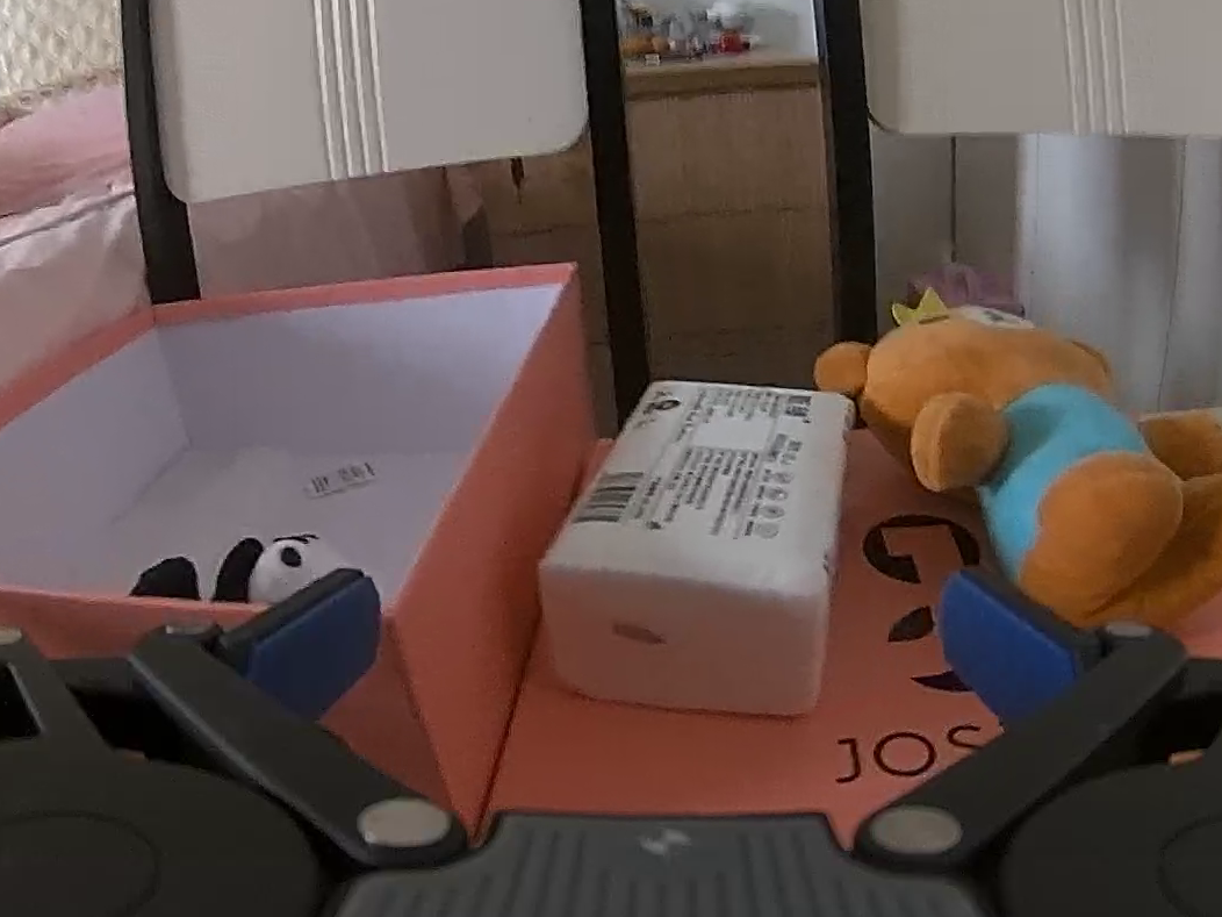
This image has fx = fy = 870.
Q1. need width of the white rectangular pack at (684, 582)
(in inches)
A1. Around 3.3in, I'd say.

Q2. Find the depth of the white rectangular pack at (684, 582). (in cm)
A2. 24.2cm, roughly.

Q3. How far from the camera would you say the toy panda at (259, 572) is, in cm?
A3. 30.8cm, roughly.

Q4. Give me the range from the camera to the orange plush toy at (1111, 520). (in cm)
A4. It's about 22.2cm away.

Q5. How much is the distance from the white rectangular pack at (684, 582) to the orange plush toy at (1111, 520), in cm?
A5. I get 12.5cm.

